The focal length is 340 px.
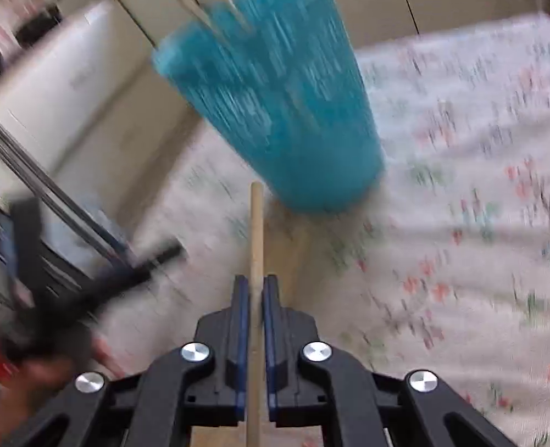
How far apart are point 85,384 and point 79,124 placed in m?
1.288

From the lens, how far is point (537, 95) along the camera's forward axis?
0.698 ft

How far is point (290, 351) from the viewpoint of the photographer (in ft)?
0.291

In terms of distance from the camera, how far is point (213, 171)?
385 mm

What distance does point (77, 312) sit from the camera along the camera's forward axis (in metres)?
0.187

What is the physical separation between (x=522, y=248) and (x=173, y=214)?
33.7 cm

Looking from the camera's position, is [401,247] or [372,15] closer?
[401,247]

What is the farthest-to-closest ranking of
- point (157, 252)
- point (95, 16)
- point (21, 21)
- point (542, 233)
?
point (21, 21) > point (95, 16) > point (157, 252) > point (542, 233)

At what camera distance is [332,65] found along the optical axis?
0.608 ft

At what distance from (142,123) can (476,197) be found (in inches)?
55.72

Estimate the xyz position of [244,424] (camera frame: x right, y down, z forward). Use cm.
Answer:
(-1.7, 12.6, 18.4)

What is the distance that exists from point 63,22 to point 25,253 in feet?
5.230

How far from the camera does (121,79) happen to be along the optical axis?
3.986ft

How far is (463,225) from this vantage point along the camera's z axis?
0.651 feet

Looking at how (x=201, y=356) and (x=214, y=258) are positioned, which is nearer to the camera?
(x=201, y=356)

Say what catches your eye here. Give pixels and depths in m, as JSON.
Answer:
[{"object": "single wooden chopstick", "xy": [254, 231], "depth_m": 0.144}, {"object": "floral tablecloth", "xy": [504, 194], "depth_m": 0.192}, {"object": "teal perforated basket", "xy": [284, 100], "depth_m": 0.186}]

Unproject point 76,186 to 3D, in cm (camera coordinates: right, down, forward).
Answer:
(-74.4, -13.2, 110.4)

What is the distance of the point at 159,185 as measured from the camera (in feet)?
4.545
